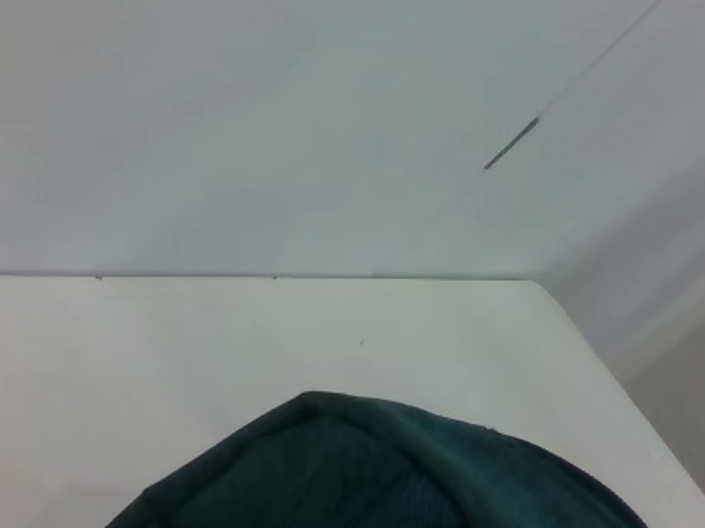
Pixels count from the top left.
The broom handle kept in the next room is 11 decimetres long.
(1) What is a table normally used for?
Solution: A table is normally used as a flat surface for putting things on or working at.
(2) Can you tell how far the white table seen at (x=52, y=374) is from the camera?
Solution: Roughly 42.1 cm
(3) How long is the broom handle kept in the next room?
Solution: 11 decimetres
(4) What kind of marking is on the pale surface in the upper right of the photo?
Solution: A thin diagonal line, partly dark
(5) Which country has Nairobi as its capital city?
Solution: Nairobi is the capital city of Kenya.
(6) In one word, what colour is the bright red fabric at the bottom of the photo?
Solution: Green
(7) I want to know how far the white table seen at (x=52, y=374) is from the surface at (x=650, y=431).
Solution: Roughly 54.5 cm
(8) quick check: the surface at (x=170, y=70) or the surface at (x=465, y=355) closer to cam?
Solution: The surface at (x=170, y=70)
